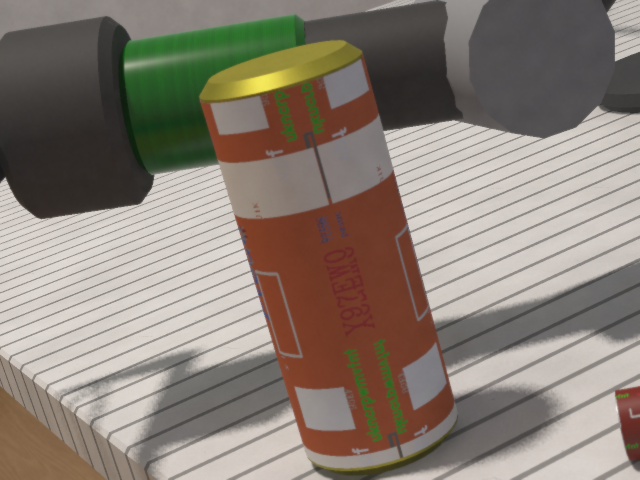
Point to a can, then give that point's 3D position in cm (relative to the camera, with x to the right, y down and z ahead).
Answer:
(331, 256), at (0.4, 0.5, 41.9)

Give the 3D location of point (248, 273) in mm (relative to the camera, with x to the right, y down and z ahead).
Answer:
(-37, 17, 704)

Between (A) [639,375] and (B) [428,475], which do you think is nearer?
(B) [428,475]

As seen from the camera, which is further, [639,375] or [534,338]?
[534,338]

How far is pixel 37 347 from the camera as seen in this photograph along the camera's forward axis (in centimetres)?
68.0

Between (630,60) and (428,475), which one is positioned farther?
(630,60)

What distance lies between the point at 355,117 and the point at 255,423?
14.6cm

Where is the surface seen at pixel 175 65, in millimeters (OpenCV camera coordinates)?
(-51, -62, 488)

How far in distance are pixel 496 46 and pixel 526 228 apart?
196 millimetres

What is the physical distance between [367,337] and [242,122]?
0.254ft

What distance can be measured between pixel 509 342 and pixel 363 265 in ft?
0.39

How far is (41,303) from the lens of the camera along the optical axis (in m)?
0.76

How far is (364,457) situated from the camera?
43.8cm

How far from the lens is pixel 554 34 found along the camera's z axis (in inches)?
18.63

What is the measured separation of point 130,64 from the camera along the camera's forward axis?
0.49m

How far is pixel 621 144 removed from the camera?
0.75 meters

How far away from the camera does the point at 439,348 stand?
0.45 metres

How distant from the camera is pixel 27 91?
1.578ft
